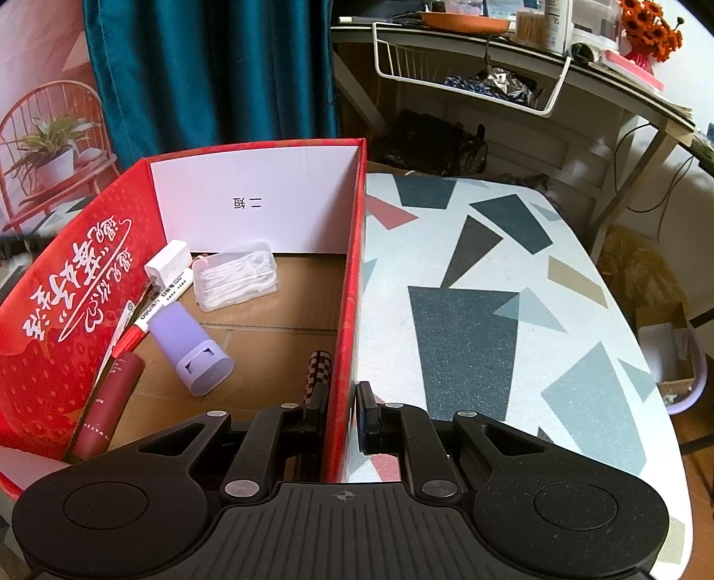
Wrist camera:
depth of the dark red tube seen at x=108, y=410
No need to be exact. The dark red tube seen at x=108, y=410 appears at a camera distance of 19 centimeters.
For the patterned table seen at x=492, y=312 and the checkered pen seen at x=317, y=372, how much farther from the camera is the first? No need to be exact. The camera's distance to the patterned table seen at x=492, y=312 is greater than its distance to the checkered pen seen at x=317, y=372 by 7 centimeters.
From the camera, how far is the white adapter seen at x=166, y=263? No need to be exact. The depth at the white adapter seen at x=166, y=263 is 29 centimeters.
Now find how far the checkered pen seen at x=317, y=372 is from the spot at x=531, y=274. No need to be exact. The straight-line distance between the spot at x=531, y=274 and the checkered pen seen at x=317, y=372 is 27 centimeters.
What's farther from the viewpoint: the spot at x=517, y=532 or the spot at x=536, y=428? Between the spot at x=517, y=532 and the spot at x=536, y=428, the one lying at greater depth is the spot at x=536, y=428.
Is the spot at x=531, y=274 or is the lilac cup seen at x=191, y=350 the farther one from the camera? Of the spot at x=531, y=274 and the lilac cup seen at x=191, y=350, the one sitting further away is the spot at x=531, y=274.
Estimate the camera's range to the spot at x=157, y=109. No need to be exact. The spot at x=157, y=109 sits 44 centimeters from the camera.
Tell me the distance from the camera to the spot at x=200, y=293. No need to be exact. Measured from the camera, the spot at x=200, y=293 is 29 centimeters away.
